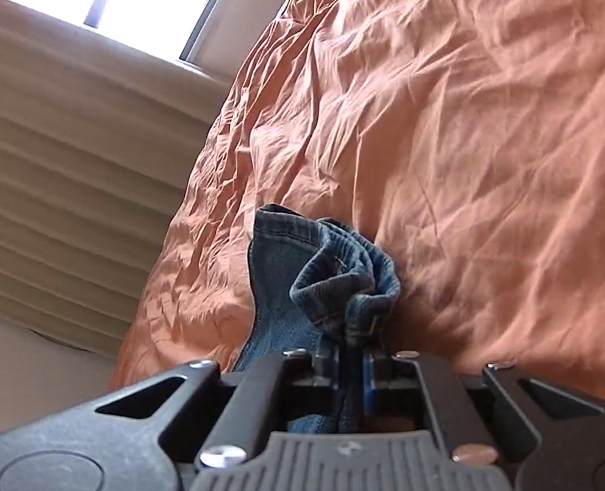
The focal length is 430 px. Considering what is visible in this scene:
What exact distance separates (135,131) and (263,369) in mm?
1619

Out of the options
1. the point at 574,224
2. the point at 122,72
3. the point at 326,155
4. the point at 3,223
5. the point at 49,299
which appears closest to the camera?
the point at 574,224

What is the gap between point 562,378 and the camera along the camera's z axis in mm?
109

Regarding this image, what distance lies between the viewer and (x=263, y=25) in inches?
58.57

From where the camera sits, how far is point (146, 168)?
5.224 ft

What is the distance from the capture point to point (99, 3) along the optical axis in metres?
1.394

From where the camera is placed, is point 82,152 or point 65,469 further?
point 82,152

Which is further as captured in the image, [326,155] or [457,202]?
[326,155]

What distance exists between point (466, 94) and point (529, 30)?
1.84 inches

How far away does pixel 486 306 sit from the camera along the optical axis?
0.146m

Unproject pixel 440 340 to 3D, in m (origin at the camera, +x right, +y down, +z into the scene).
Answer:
(0.054, 0.039, 0.162)

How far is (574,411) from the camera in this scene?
6.4 cm

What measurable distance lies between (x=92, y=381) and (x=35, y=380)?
314mm

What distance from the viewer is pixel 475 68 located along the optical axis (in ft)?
0.622

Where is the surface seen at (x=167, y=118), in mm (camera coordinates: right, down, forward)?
(-518, -471, 1504)

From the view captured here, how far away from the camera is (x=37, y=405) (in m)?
1.605

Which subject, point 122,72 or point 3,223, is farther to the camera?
point 3,223

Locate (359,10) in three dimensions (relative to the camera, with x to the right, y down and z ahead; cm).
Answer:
(5.0, -22.5, 36.2)

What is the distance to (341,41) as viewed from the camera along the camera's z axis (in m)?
0.371

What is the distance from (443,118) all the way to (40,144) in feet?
5.631

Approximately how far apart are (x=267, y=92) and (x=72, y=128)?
1274 mm

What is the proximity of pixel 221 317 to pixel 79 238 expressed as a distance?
63.10 inches

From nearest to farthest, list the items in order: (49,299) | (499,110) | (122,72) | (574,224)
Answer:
(574,224) → (499,110) → (122,72) → (49,299)
